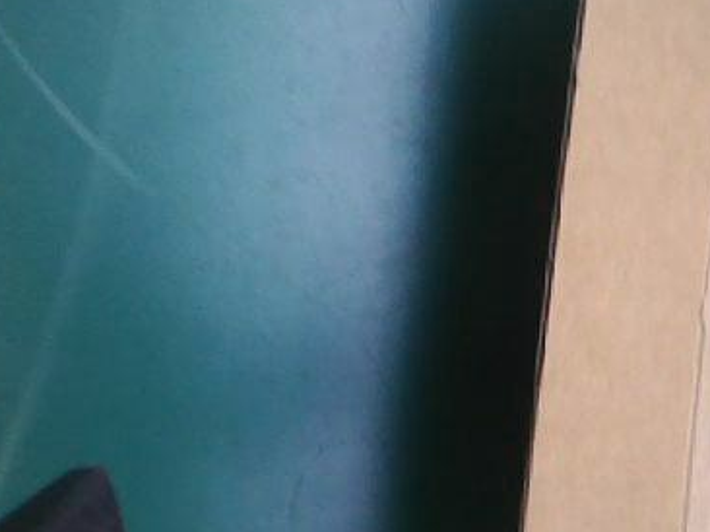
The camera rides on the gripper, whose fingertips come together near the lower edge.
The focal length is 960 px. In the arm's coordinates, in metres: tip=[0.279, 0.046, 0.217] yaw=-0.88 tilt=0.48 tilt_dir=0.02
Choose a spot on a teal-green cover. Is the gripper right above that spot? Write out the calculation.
Teal-green cover: pixel (210, 243)
Spot straight below the gripper: (270, 396)
Gap right in the picture ≈ -0.014 m
Gap up in the picture ≈ 0.043 m
Picture right, in the arm's axes = (cos(yaw), sin(yaw)) = (cos(-0.88), sin(-0.88)) = (0.637, -0.771)
Picture up, in the arm's axes = (-sin(yaw), cos(yaw)) = (0.771, 0.637)
Move = gap right * picture right + gap up * picture up = -0.014 * (0.637, -0.771) + 0.043 * (0.771, 0.637) = (0.024, 0.038) m
New position = tip + move = (0.279, 0.046) + (0.024, 0.038) = (0.303, 0.084) m
Length of the move = sqrt(0.024^2 + 0.038^2) = 0.045 m
Lined up (within 0.02 m)? 0.045 >= 0.02, so no
